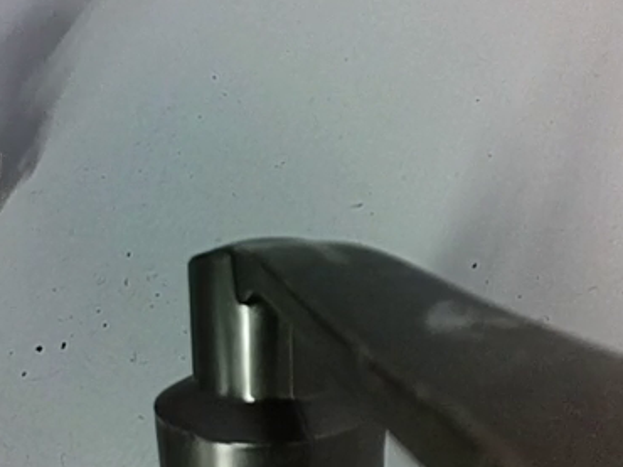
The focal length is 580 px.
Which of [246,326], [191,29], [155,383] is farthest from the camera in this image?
[191,29]

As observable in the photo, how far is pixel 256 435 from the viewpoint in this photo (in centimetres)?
6.5

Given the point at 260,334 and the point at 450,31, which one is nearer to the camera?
the point at 260,334

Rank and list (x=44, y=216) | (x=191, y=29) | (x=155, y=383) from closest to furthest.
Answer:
(x=155, y=383), (x=44, y=216), (x=191, y=29)

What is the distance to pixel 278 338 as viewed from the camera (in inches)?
2.77

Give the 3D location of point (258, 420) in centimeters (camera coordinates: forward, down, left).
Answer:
(6.7, 2.3, 0.6)

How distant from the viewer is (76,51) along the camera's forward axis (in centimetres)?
37.3

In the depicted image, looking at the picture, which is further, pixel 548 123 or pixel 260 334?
pixel 548 123

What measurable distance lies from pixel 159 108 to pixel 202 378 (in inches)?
11.30

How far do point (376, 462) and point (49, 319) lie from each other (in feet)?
0.893

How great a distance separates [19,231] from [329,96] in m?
0.202

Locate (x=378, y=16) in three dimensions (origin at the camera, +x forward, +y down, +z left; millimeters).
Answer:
(323, -127, -40)

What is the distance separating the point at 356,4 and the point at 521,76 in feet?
0.354

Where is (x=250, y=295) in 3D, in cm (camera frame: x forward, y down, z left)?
(6.9, 0.7, 0.7)

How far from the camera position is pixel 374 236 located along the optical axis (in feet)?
0.898

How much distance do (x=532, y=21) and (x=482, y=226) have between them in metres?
0.131

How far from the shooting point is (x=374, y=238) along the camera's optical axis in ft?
0.897

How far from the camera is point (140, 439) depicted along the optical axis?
26.1 centimetres

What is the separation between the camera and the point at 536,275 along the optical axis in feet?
0.820

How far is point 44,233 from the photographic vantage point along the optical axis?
32.0 cm

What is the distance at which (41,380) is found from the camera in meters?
0.284

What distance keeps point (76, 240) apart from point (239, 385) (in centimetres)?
27.2

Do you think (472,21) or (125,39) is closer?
(472,21)
